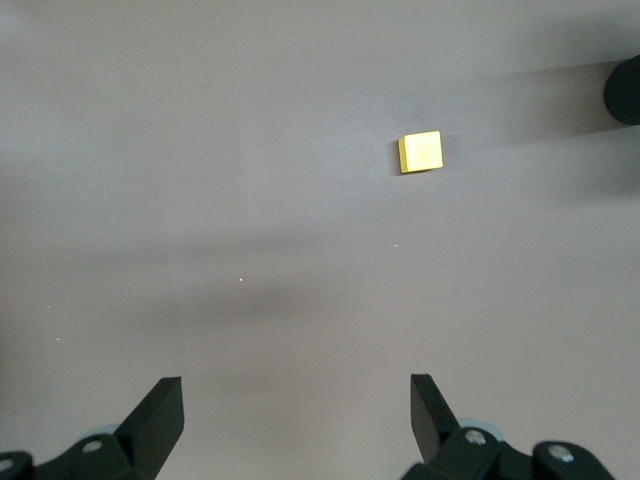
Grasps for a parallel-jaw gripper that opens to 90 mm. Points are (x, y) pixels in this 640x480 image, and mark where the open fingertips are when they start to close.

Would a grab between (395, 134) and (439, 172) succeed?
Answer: Yes

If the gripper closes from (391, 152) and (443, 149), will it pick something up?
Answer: Yes

